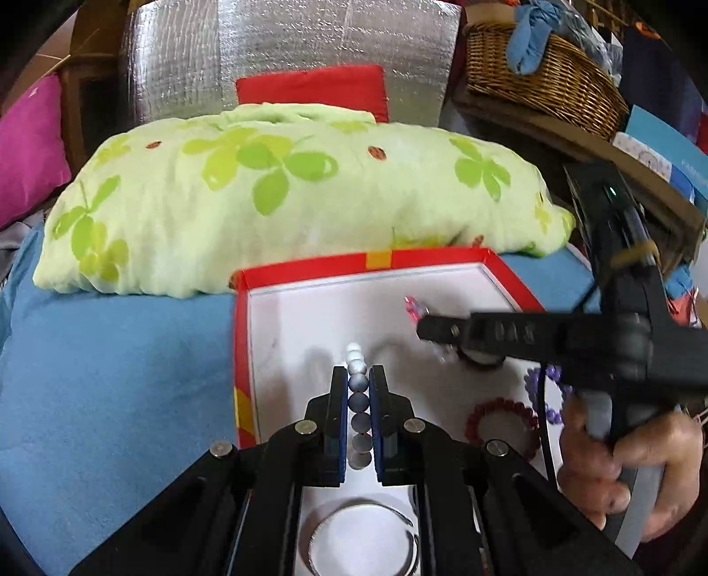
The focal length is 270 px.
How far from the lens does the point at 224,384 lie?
175 mm

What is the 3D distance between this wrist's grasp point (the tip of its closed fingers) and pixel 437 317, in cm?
7.6

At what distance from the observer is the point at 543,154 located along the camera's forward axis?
654 millimetres

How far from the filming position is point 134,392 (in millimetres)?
154

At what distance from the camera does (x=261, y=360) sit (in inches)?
7.38

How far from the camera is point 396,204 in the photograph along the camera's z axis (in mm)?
235

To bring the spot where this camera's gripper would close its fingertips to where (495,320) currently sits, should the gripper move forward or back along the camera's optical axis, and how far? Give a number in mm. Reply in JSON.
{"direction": "back", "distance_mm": 35}

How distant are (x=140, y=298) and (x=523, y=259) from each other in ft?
1.612

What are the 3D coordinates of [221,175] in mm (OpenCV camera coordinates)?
(-112, -110, 193)

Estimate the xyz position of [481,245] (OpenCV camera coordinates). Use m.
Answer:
(0.147, -0.068, 0.284)

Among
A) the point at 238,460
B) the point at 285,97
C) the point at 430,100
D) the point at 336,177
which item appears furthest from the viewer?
the point at 430,100

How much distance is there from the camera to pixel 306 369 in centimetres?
18.7

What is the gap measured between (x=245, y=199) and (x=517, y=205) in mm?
309

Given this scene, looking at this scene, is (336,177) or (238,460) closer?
(238,460)

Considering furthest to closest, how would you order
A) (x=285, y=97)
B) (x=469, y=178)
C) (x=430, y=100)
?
(x=430, y=100)
(x=285, y=97)
(x=469, y=178)

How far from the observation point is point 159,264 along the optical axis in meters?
0.195

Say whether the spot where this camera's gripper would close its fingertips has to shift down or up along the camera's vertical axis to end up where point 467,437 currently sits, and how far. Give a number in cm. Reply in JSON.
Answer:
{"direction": "down", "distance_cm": 5.4}

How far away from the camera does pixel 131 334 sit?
0.623 ft

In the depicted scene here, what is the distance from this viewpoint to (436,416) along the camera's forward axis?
0.167 m

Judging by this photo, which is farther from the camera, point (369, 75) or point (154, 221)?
point (369, 75)

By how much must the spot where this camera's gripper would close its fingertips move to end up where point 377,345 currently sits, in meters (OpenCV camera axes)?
(0.019, -0.003, 0.075)

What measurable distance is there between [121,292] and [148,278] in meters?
0.054

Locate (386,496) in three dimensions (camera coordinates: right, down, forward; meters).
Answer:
(0.019, 0.111, 0.129)

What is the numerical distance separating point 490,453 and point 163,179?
287 mm

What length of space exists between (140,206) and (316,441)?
0.241 m

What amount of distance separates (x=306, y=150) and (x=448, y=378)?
221 millimetres
